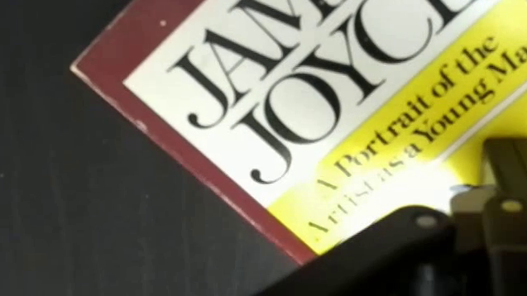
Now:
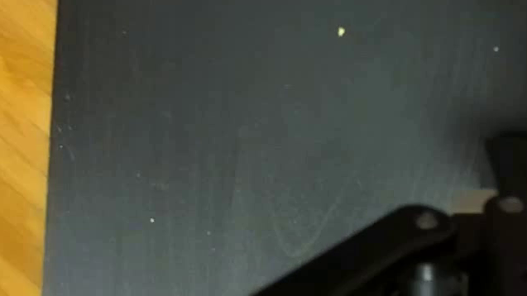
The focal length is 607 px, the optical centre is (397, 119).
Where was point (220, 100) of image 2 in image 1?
out of view
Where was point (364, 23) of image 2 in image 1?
out of view
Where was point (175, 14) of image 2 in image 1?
out of view
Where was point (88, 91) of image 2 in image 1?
out of view
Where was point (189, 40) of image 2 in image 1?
out of view
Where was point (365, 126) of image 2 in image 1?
out of view
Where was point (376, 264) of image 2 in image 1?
on the gripper
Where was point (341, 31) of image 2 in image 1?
out of view
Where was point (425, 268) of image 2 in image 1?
on the gripper
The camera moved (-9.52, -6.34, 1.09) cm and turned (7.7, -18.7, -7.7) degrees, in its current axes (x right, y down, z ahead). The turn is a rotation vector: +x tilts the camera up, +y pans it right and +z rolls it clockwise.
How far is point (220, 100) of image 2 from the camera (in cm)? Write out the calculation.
Same point in image 1: out of view, so can't triangulate
Depth by eye ~ 19.7 cm
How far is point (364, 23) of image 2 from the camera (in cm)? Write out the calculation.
Same point in image 1: out of view, so can't triangulate
Depth by eye ~ 17.9 cm
